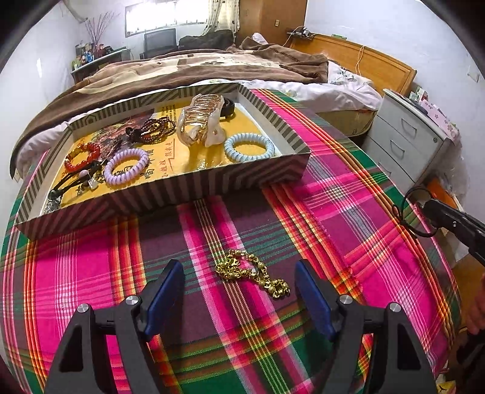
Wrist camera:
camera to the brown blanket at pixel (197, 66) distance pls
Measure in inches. Somewhere near 27.1 in.
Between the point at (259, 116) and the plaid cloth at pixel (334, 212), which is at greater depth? The point at (259, 116) is further.
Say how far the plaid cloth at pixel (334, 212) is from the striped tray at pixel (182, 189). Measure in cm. ~13.5 cm
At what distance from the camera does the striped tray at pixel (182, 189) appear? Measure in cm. Estimated at 13.8 cm.
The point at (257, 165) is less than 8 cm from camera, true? no
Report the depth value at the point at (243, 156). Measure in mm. It's about 179 mm away.
